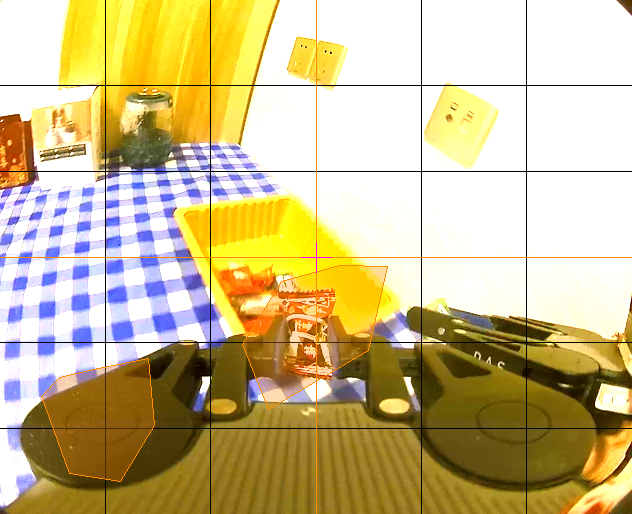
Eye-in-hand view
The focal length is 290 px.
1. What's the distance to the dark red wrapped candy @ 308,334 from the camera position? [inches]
5.8 inches
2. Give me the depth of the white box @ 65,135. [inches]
15.2 inches
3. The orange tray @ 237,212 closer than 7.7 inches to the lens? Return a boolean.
false
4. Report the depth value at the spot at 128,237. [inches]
16.1 inches
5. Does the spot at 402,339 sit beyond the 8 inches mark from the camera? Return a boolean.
true
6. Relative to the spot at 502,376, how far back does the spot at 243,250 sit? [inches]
15.8 inches
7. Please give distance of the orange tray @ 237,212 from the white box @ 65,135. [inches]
15.3 inches
